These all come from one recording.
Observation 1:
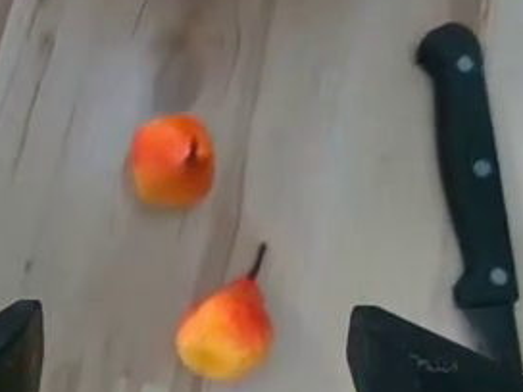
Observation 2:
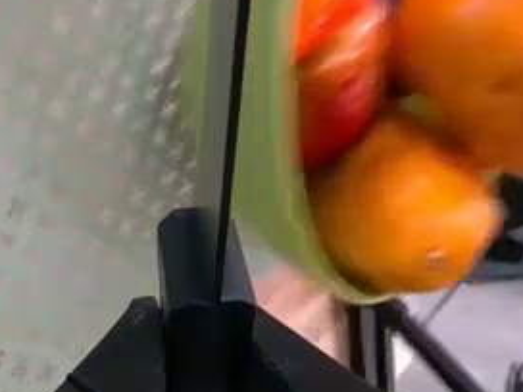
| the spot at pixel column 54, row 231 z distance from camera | 36.9 cm |
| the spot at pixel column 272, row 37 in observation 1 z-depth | 24.4 cm |
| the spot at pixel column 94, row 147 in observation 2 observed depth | 38.8 cm |
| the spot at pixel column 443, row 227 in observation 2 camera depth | 19.0 cm |
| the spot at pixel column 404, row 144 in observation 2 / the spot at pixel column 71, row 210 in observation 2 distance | 24.5 cm |
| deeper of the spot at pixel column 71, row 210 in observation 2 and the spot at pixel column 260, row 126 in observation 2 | the spot at pixel column 71, row 210 in observation 2 |
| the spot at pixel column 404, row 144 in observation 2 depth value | 19.3 cm |
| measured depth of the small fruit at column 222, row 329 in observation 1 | 19.3 cm |
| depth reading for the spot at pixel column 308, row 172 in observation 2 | 20.6 cm |
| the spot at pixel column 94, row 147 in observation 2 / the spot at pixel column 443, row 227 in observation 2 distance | 25.6 cm |
